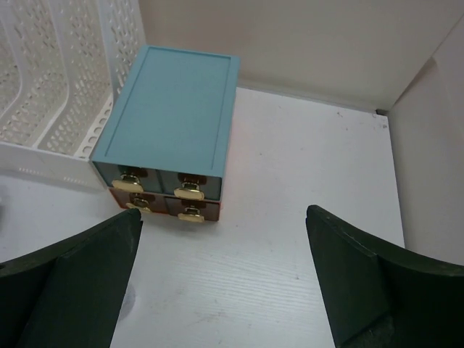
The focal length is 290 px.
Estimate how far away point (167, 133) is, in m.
0.38
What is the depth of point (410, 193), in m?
0.51
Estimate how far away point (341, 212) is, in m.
0.50
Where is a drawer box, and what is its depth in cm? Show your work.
Location: (163, 144)
Opposite edges: (111, 114), (229, 130)
Apparent span = √((229 − 111)² + (130 − 114)²) = 119 px
Real span ≈ 16.0 cm
Distance from the camera = focal length × real span ÷ apparent span = 290 × 16.0 ÷ 119 = 39.0 cm
